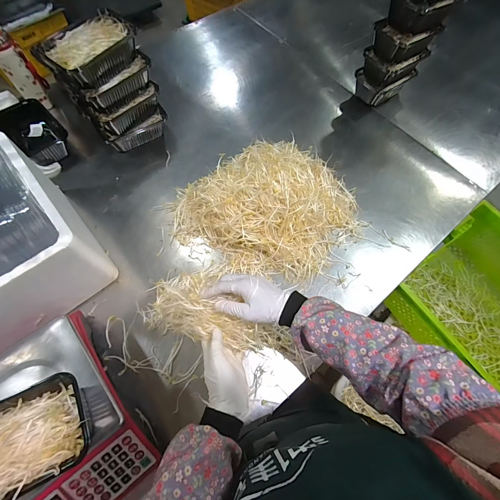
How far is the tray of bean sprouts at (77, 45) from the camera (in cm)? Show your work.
Endpoints: (51, 73), (133, 31)
Physical span ≈ 19.5 cm
Apparent span = √((133 − 51)² + (73 − 31)²) = 92 px
Focal length ≈ 280 px
Distance = focal length × physical span ÷ apparent span = 280 × 19.5 ÷ 92 = 59.3 cm
